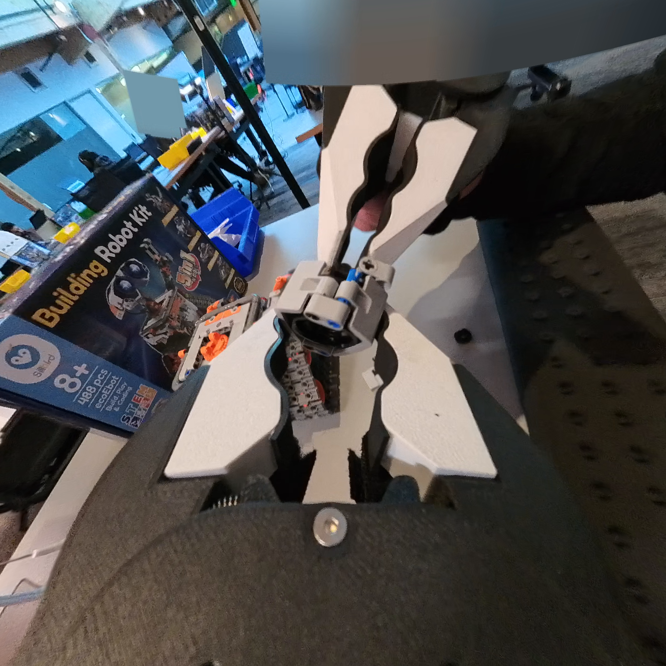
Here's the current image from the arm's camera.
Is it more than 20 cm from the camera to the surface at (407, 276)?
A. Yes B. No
A.
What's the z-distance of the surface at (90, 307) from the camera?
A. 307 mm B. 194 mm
A.
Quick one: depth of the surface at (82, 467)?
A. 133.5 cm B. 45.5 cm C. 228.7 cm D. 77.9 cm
B.
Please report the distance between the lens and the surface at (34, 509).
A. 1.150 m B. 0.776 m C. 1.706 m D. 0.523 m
C.
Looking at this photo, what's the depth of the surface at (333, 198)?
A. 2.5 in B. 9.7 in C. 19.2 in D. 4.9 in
D.
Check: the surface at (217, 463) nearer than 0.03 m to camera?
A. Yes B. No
B.
